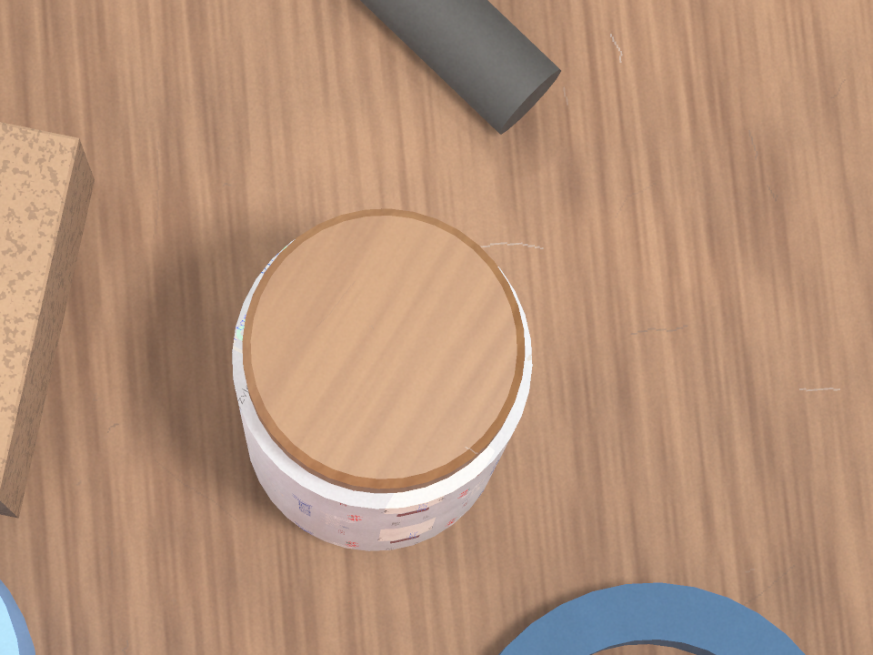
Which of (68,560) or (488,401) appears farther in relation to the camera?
(68,560)

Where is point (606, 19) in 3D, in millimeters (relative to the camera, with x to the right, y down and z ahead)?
(48, -87, 854)

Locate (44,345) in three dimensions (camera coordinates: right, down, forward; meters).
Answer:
(-0.104, 0.005, 0.802)

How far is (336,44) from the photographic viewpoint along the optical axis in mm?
850

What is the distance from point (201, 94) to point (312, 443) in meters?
0.19

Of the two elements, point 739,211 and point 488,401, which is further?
point 739,211

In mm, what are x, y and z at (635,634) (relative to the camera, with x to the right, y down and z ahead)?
(53, 82, 803)

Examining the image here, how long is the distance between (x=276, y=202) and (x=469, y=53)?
0.07 metres

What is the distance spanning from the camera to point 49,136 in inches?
30.96

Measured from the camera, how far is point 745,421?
2.747ft

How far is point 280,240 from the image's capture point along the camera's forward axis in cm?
84.0

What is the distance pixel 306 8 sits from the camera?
2.792 feet

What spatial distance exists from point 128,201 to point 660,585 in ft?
0.60

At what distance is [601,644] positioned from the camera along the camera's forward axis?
0.80m

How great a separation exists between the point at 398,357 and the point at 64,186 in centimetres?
13.6

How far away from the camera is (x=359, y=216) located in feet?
2.28

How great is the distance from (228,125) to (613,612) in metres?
0.17

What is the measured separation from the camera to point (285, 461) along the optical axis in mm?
704

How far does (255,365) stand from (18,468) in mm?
136

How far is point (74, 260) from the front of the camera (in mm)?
831

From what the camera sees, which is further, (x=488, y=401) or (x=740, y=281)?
(x=740, y=281)
